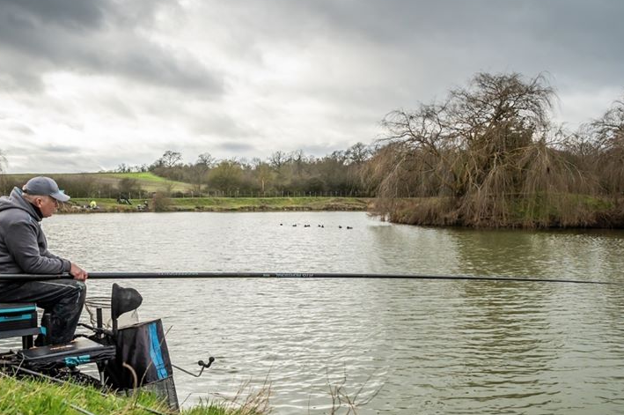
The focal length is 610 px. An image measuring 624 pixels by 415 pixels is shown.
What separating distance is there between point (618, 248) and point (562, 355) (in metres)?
16.5

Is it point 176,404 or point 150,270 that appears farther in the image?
point 150,270

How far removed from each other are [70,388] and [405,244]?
70.9 feet

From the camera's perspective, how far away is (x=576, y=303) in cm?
1225

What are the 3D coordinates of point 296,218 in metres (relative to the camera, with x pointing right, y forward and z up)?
(-1.44, 54.50, -1.05)

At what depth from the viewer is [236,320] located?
10.6 meters

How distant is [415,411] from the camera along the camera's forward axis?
6.27 meters

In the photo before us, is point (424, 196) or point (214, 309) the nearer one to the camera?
point (214, 309)

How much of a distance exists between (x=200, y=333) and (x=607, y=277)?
1096 centimetres

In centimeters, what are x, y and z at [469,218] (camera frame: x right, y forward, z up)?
(811, 3259, -63)

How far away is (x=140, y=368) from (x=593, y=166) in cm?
3130

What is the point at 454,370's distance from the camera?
308 inches

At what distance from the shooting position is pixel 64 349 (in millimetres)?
5426

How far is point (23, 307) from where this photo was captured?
17.5 ft

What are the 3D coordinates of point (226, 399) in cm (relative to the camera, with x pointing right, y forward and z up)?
(-83, 584, -187)

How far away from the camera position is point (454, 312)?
11637 mm

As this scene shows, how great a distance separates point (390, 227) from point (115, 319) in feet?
105

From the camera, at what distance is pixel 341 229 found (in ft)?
125

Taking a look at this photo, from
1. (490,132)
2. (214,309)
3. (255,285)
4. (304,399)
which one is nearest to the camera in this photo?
(304,399)

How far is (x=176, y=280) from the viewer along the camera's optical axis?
14.9 metres

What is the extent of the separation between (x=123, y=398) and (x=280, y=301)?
7.84m

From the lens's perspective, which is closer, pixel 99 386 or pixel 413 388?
pixel 99 386

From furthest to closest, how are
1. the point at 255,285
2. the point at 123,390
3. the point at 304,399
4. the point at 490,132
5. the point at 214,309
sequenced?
the point at 490,132 → the point at 255,285 → the point at 214,309 → the point at 304,399 → the point at 123,390
